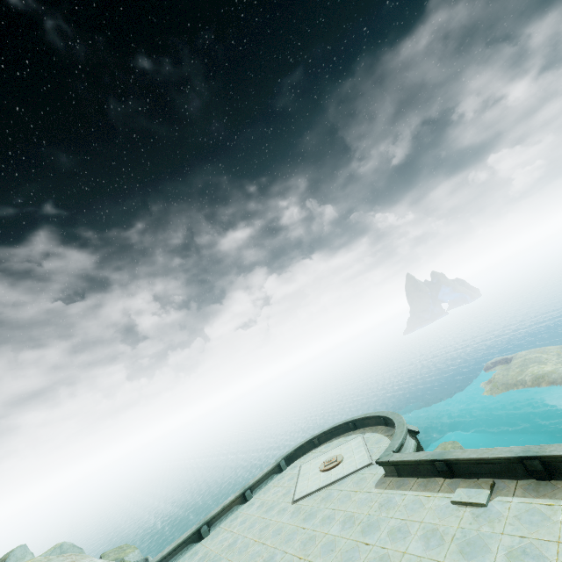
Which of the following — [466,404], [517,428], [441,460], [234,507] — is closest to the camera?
[441,460]

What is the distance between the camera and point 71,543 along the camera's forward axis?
20.7 meters

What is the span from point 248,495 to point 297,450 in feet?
18.1

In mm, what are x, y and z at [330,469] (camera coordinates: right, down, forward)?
(3429, 13019, 19422)

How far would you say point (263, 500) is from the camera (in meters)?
20.4

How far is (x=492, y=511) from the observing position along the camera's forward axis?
998 centimetres

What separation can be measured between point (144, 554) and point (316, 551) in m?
88.0

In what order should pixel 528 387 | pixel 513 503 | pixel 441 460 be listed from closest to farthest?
pixel 513 503 < pixel 441 460 < pixel 528 387

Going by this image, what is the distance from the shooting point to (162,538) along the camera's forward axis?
74812mm

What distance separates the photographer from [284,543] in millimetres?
14211

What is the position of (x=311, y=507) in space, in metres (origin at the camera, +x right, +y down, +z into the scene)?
(1.74, 13.05, 16.16)

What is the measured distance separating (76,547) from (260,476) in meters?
14.1

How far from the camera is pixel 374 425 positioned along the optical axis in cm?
2355

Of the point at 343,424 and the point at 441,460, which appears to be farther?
the point at 343,424

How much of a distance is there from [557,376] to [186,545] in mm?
47468

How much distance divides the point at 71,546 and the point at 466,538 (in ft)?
87.1

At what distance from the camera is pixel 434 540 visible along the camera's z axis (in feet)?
32.9

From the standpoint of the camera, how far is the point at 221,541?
57.8 feet

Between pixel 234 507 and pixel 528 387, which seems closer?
pixel 234 507

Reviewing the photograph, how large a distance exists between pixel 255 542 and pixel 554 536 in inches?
547

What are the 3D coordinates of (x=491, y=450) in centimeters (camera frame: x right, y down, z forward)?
(877, 705, 1172)

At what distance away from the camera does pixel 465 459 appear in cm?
1205

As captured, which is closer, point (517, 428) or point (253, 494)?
point (253, 494)
